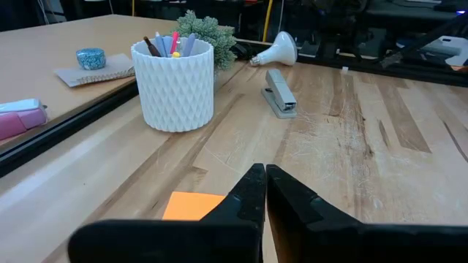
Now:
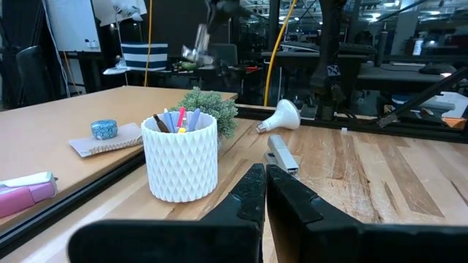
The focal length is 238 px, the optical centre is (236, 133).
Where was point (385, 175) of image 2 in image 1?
[380, 114]
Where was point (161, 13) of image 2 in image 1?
out of view
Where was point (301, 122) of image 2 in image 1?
[299, 58]
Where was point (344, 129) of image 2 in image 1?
[345, 69]
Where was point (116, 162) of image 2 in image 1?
[107, 93]
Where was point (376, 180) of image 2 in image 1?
[372, 118]
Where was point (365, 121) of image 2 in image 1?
[368, 61]
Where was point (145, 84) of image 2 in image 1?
[133, 14]
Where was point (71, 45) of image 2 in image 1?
out of view
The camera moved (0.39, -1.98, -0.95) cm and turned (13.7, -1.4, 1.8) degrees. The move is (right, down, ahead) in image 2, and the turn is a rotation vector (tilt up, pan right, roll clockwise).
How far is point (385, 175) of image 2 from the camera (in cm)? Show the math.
Match in image 1: (380, 114)
Lens distortion: small
Without the rotation = (380, 114) rotated by (-13.7, 1.4, -1.8) degrees = (389, 167)
Shift in y = 167 - 175 = -8 px, too small to triangulate
Depth ≈ 46.0 cm
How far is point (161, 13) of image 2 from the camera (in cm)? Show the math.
Match in image 1: out of view, so can't triangulate
Depth ≈ 332.5 cm
